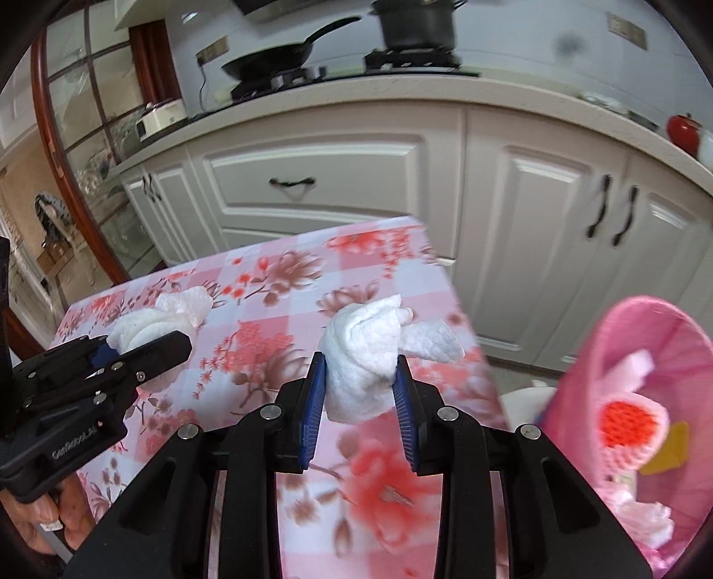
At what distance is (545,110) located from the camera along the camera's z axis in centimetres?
25.1

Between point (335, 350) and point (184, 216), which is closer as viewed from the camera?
point (335, 350)

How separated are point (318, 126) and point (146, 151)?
71.8 cm

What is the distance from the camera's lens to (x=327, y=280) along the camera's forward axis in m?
0.31

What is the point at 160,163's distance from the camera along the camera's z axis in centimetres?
69.8

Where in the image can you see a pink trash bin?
[637, 338]

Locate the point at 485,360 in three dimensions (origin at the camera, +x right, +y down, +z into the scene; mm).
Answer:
(110, 58, 216)

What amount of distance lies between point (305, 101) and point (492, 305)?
592mm

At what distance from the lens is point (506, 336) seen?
65.5 centimetres

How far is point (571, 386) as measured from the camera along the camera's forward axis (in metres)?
0.14

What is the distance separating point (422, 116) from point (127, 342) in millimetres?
467

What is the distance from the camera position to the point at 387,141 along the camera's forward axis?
431 millimetres

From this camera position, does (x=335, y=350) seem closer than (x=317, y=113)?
Yes

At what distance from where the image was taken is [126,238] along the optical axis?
2149 mm

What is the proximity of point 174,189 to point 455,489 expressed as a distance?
109.0 cm

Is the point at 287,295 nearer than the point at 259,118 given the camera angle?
Yes

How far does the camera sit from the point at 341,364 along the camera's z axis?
4.18 inches

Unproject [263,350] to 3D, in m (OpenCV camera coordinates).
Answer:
(-0.092, 0.054, 0.251)
